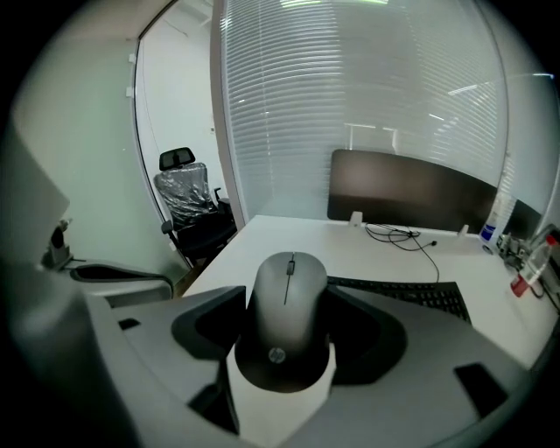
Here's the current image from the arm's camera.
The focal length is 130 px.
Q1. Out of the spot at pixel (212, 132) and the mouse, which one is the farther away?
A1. the spot at pixel (212, 132)

